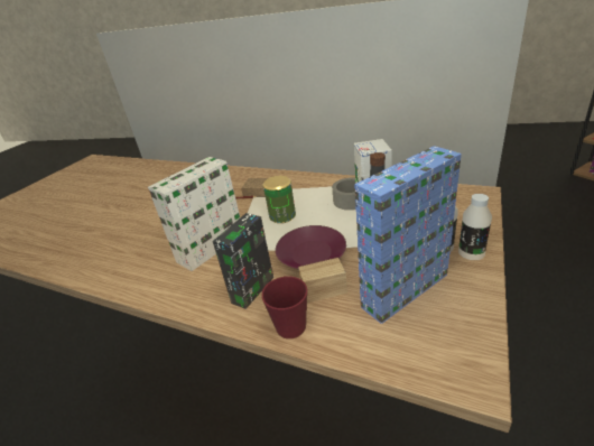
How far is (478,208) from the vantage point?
71.7 cm

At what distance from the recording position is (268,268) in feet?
2.55

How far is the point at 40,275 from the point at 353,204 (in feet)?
2.66

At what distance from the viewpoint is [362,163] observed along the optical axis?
0.82 metres

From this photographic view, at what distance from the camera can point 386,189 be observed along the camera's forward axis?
530 mm

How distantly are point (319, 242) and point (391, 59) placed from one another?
69.0 cm

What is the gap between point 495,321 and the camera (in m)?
0.64

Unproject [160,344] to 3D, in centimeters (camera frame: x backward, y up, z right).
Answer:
(-154.2, -50.1, -56.3)

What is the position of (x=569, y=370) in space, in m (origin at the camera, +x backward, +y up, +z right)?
(-1.232, -0.488, 0.906)

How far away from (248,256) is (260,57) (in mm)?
932

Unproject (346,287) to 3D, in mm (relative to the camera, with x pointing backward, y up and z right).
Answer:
(-729, -126, 99)

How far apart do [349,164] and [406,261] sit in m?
0.87

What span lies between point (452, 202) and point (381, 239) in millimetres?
177

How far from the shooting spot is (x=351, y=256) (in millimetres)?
833

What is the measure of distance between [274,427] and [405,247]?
891 mm

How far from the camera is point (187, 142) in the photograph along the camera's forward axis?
1727 millimetres

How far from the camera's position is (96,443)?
48.65 inches

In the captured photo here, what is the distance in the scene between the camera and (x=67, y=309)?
5.875ft
